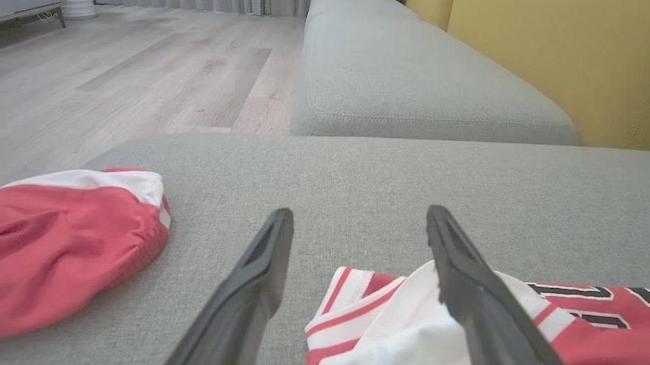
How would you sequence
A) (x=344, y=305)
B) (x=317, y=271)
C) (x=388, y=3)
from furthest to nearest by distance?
(x=388, y=3) → (x=317, y=271) → (x=344, y=305)

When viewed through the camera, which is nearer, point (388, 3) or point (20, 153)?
point (20, 153)

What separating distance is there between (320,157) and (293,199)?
0.090 meters

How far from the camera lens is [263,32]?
2691 mm

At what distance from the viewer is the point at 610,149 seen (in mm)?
437

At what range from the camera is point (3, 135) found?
3.823 feet

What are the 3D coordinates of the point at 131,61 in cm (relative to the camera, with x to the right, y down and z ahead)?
(-103.6, -65.3, 190.5)

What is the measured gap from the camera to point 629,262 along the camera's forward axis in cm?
23.7

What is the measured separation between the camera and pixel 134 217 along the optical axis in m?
0.239

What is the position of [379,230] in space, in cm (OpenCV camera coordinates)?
(4.4, 3.9, 26.9)

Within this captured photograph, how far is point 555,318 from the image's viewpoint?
169mm

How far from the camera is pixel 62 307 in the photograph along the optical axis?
19.6cm

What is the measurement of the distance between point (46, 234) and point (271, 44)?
240.0 centimetres

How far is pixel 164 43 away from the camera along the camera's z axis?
7.405ft

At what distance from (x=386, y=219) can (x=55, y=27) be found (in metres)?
3.166

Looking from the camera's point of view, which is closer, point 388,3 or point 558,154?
point 558,154

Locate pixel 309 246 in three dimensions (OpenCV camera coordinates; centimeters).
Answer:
(-1.1, 4.8, 25.6)

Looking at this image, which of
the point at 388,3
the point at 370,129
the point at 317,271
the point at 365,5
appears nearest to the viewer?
the point at 317,271

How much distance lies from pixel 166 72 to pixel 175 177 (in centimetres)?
165.7

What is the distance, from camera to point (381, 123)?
1.929 ft

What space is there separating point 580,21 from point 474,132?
39.4 centimetres

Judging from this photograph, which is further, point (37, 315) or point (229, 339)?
point (37, 315)

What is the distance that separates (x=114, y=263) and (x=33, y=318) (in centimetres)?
4.7
